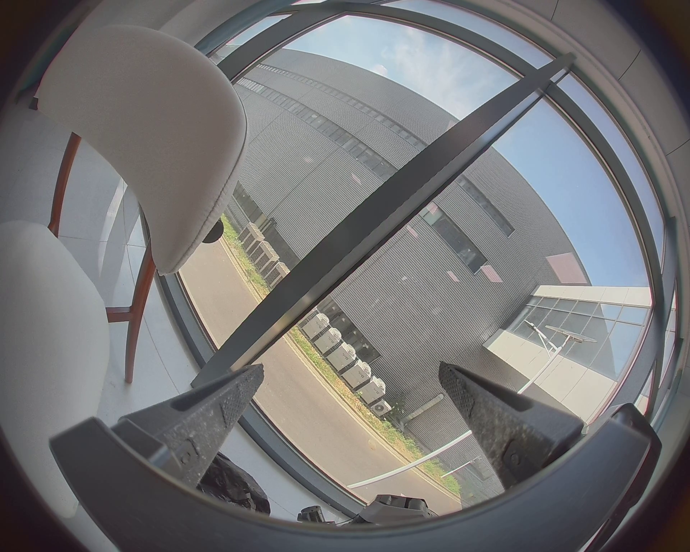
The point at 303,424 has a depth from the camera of 23.3 inches.
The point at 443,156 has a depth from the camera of 13.6 inches.
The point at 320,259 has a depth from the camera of 15.8 inches.
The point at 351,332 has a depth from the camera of 24.8 inches.
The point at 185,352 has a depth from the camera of 23.0 inches.
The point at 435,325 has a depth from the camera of 22.3 inches.
